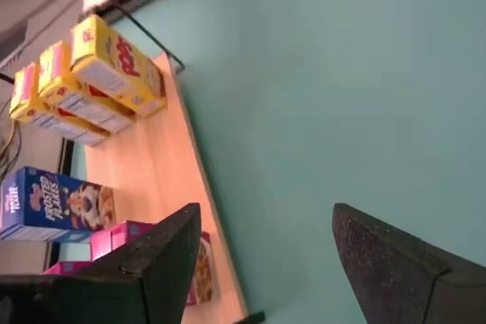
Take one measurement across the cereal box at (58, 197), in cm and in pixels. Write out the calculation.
Actual size ≈ 8.0 cm
Edges: (55, 241), (60, 174)
Size in the image = √((60 - 55)² + (241 - 174)²) = 67 px
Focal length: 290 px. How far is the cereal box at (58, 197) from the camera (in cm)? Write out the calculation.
Distance from the camera = focal length × actual size / size in the image = 290 × 8.0 / 67 = 34.6 cm
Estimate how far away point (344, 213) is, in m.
0.096
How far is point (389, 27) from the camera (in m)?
0.346
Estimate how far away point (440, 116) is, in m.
0.294
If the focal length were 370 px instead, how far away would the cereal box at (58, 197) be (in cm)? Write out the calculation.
Distance from the camera = focal length × actual size / size in the image = 370 × 8.0 / 67 = 44.2 cm
